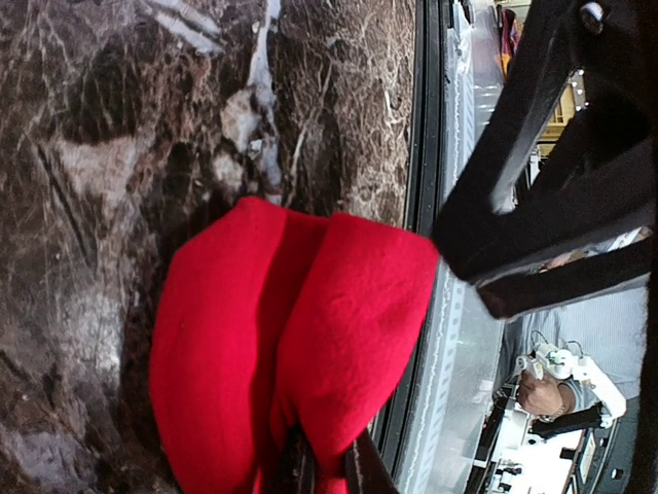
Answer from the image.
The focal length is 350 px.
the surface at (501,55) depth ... 49.5 cm
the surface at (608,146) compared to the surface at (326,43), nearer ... The surface at (608,146)
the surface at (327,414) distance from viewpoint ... 7.2 cm
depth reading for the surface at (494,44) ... 42.9 cm
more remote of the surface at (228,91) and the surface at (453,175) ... The surface at (453,175)
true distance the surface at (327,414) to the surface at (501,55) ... 64.4 cm
